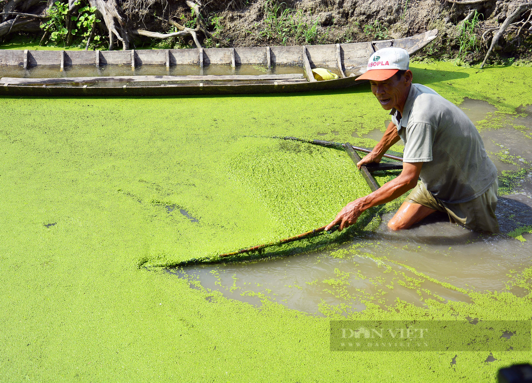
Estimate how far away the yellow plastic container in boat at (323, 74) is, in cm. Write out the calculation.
Opposite edges: (314, 77), (337, 75)
Actual span ≈ 30.7 cm
Apparent span = √((337 - 314)² + (77 - 75)²) = 23 px
Focal length ≈ 360 px
Distance = focal length · actual span / apparent span = 360 · 30.7 / 23 = 480.5 cm
